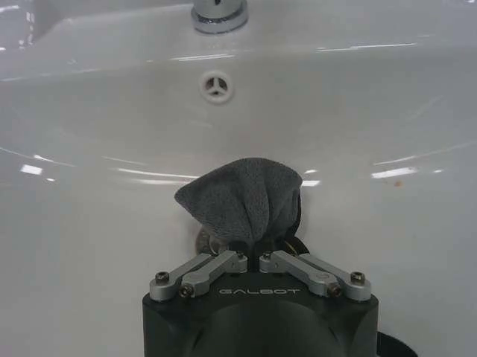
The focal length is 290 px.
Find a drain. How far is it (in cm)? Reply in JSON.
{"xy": [216, 87], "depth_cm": 22.4}
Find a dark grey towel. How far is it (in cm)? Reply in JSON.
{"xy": [246, 201], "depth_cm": 18.0}
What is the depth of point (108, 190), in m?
0.278
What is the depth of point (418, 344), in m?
0.187
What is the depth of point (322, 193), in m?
0.246
